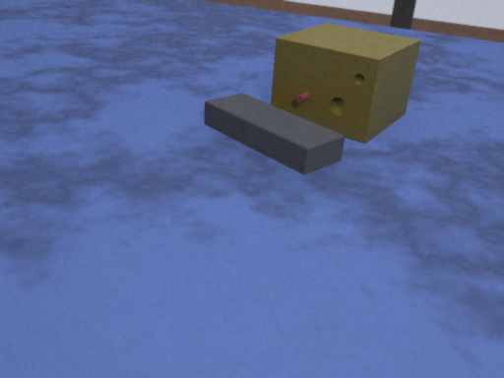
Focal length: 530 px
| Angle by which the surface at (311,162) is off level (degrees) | 90 degrees |
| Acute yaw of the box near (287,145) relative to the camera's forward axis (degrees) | 44 degrees |
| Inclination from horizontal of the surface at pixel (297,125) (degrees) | 0 degrees |
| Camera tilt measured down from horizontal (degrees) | 28 degrees |
